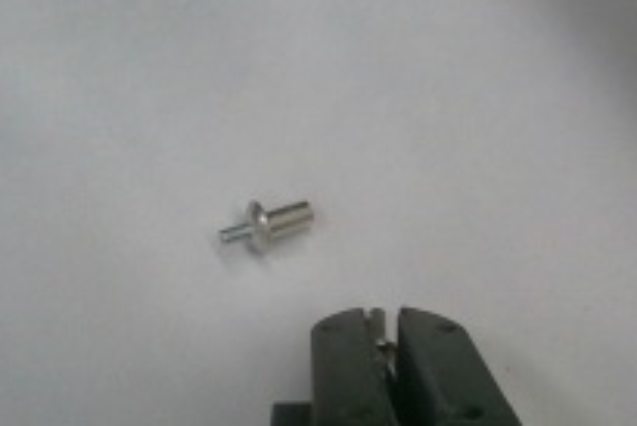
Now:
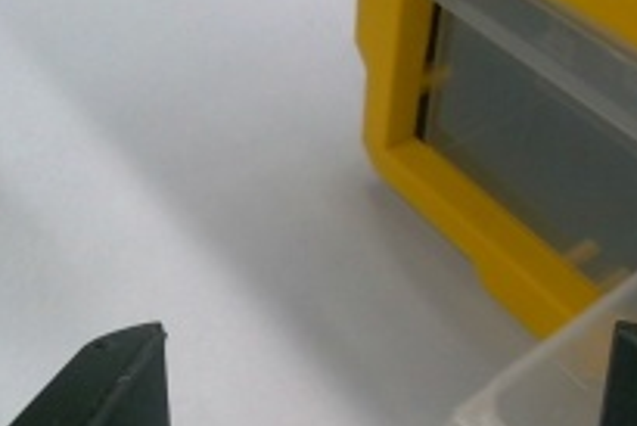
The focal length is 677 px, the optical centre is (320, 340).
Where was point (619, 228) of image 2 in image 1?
out of view
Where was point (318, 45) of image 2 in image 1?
out of view
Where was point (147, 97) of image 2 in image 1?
out of view
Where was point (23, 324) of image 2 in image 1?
[129, 11]
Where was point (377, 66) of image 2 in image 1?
out of view
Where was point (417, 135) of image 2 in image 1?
out of view
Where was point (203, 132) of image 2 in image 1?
out of view
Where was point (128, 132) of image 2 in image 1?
out of view
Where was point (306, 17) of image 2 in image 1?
out of view
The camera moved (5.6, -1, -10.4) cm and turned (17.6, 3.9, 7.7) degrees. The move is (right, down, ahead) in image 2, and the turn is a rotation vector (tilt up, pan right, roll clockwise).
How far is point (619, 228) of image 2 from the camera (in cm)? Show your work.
In image 1: out of view, so can't triangulate
Depth by eye ≈ 20.7 cm
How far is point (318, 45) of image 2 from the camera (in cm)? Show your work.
In image 1: out of view, so can't triangulate
Depth by eye ≈ 33.9 cm
